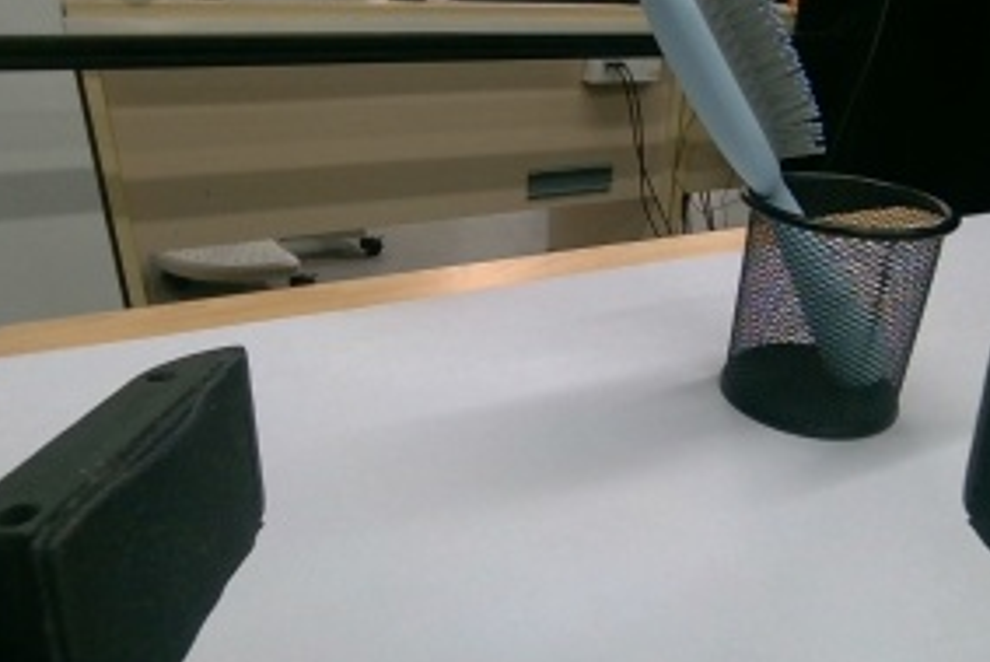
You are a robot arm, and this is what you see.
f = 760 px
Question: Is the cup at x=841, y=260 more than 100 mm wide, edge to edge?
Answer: No

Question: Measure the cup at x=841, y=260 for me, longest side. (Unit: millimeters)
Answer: Approximately 125 mm

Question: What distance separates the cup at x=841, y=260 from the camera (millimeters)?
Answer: Approximately 300 mm

